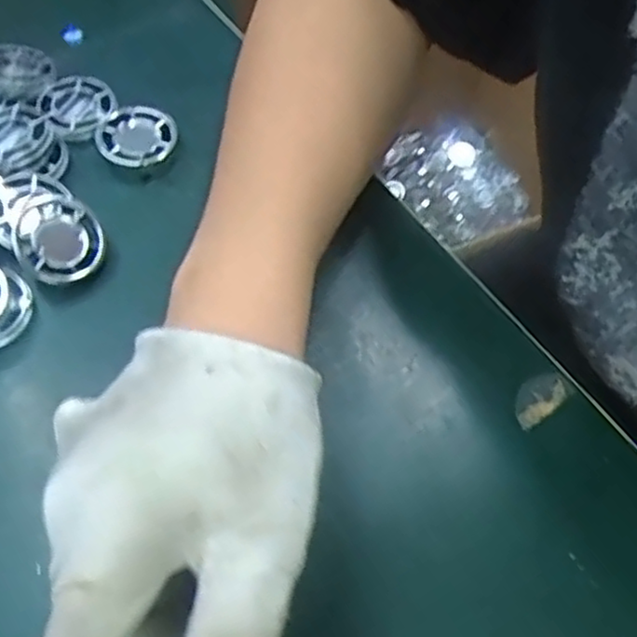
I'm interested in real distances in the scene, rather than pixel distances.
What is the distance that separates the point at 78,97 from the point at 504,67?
0.228 m

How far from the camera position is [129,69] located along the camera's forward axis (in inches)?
18.42

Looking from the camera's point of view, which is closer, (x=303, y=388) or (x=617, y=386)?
(x=303, y=388)

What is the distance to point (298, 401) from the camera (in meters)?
0.235

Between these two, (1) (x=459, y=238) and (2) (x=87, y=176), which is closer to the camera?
(2) (x=87, y=176)

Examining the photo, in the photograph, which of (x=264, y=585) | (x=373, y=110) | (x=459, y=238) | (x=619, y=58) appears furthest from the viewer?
(x=459, y=238)

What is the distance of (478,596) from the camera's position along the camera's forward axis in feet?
1.011

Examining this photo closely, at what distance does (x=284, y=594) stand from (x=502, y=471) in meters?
0.135

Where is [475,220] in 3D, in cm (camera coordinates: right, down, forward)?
(28.1, -17.6, 132.1)

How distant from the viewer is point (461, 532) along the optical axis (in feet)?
1.021

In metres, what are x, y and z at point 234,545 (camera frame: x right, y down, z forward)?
(-0.024, 0.064, 0.208)

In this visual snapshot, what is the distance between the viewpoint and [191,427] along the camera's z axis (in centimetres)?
21.7

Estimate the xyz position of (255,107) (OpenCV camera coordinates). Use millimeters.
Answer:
(-27, -91, 317)

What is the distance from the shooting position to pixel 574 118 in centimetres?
32.4

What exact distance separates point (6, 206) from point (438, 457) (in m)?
0.224

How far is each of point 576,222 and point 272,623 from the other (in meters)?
0.228

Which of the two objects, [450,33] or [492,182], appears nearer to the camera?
[450,33]

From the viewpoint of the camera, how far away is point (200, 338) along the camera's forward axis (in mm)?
234

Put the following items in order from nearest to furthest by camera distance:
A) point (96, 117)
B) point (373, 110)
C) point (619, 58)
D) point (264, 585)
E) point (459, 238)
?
point (264, 585) < point (619, 58) < point (373, 110) < point (96, 117) < point (459, 238)

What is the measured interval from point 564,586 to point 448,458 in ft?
0.232

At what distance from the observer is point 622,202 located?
33.2 centimetres

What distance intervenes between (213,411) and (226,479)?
21 millimetres

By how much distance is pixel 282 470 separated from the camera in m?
0.220
